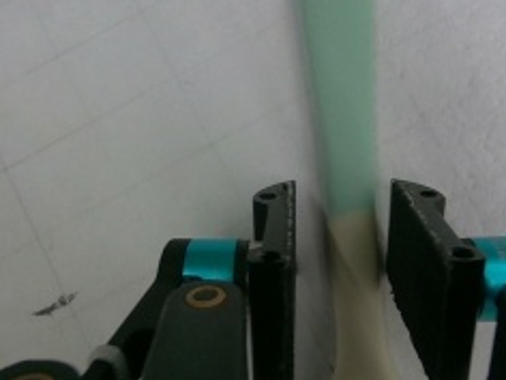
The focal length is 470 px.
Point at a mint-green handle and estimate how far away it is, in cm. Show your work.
Location: (341, 16)
Endpoints: (315, 81), (375, 78)
Span in the image = sqrt((375 - 315)**2 + (81 - 78)**2) = 60 px
True span ~ 1.5 cm
Depth = focal length * true span / span in the image = 470 * 1.5 / 60 = 11.8 cm
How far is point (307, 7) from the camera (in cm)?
11.5
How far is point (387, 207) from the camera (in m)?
0.103
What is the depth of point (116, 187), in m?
0.113
